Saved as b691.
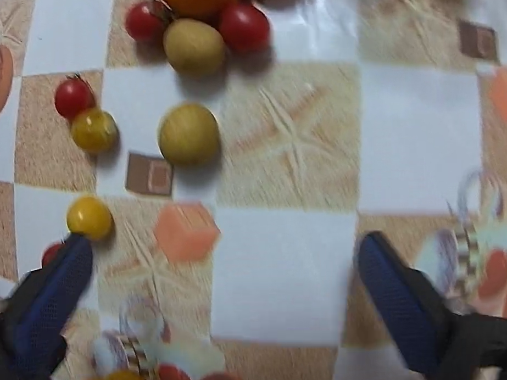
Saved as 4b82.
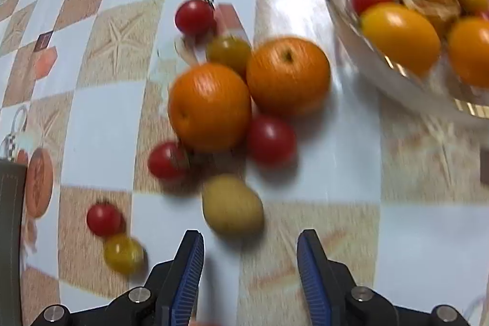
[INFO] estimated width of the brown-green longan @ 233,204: 24 mm
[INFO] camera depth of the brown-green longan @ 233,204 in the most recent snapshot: 116 mm
